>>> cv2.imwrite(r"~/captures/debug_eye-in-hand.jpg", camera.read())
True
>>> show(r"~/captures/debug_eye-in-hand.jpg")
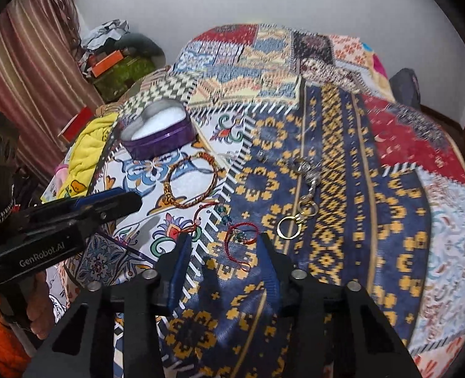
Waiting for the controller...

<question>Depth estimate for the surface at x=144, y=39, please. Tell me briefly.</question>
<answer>Roughly 43.9 inches.</answer>
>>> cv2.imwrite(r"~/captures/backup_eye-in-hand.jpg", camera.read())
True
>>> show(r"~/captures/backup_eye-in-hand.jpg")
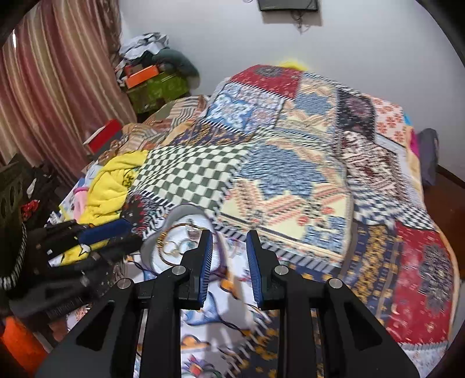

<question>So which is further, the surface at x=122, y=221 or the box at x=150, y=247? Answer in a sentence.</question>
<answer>That's the box at x=150, y=247.</answer>
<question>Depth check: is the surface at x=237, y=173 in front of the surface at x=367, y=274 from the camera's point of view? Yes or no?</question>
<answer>No</answer>
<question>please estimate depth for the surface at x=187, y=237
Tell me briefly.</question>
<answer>About 8.2 inches.</answer>
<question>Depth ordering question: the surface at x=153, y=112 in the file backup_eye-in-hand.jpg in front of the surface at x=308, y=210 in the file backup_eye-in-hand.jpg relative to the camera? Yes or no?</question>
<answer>No</answer>
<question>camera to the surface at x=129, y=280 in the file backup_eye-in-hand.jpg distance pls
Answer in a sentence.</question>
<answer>That's 2.5 inches.</answer>
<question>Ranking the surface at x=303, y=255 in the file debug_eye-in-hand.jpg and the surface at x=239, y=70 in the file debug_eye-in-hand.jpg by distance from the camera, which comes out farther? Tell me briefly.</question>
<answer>Looks like the surface at x=239, y=70 in the file debug_eye-in-hand.jpg.</answer>
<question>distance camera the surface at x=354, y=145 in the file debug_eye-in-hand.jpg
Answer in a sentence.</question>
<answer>The camera is 6.9 inches from the surface at x=354, y=145 in the file debug_eye-in-hand.jpg.</answer>
